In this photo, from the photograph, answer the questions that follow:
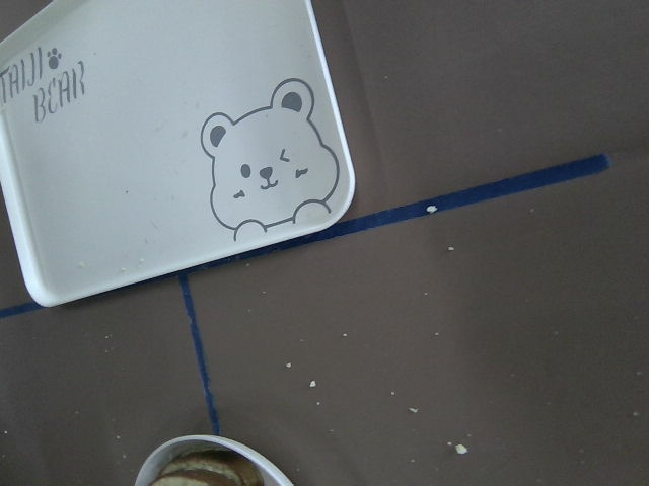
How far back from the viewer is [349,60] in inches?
12.57

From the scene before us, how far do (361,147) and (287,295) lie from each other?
12.5cm

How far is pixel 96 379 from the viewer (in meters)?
0.470

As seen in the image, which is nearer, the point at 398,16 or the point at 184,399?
the point at 398,16

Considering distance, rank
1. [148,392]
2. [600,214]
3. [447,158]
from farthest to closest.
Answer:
1. [148,392]
2. [447,158]
3. [600,214]

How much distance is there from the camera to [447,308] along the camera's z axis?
307 millimetres

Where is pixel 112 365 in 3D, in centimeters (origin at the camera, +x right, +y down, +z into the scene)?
(-20.9, 12.1, 45.8)

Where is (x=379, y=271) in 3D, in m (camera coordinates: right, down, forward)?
(0.037, 0.021, 0.325)

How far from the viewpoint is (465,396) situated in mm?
307

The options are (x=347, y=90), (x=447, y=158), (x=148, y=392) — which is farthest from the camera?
(x=148, y=392)

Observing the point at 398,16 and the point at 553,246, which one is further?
the point at 398,16

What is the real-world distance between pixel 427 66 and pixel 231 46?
155 millimetres

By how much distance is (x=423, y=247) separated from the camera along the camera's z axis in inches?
12.20

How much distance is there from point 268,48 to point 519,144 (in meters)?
0.191

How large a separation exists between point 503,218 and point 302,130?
15.1cm

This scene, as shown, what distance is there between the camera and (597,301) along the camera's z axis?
26.8cm

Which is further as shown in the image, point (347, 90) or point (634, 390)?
point (347, 90)

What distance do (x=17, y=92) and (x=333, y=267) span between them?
38.9 cm

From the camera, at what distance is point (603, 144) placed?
0.259m

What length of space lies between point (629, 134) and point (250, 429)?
34.1cm

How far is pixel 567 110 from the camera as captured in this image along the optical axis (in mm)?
265

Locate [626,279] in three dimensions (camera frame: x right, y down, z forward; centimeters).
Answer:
(16.8, 2.2, 26.1)

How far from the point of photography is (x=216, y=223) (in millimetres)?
381
